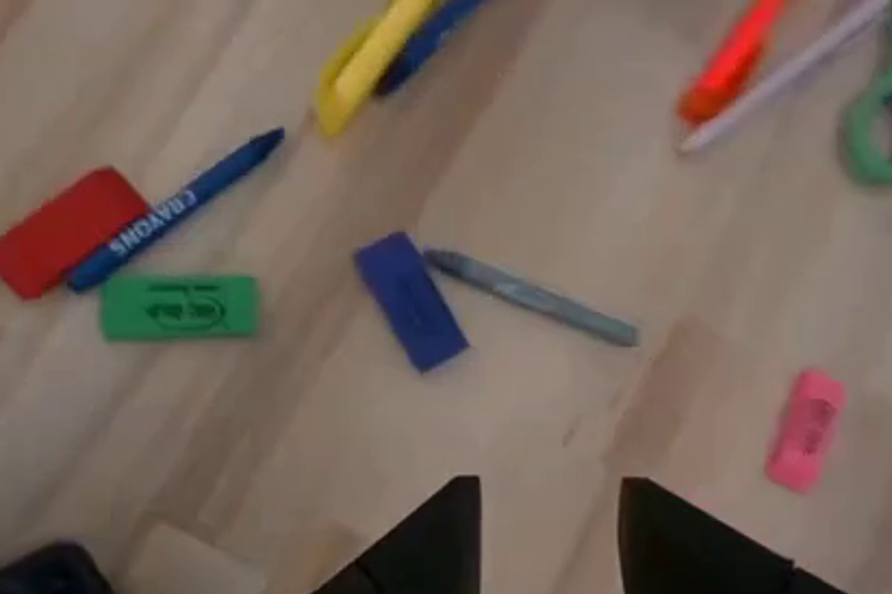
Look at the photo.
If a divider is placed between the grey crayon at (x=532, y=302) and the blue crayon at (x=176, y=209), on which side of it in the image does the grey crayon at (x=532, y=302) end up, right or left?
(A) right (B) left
(A) right
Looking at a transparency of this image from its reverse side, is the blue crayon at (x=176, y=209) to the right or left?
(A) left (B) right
(B) right
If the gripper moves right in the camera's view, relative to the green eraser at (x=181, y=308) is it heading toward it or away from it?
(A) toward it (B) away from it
(B) away from it
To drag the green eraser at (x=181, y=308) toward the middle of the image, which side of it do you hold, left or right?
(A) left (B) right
(B) right
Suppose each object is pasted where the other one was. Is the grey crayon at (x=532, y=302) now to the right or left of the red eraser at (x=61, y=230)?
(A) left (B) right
(A) left
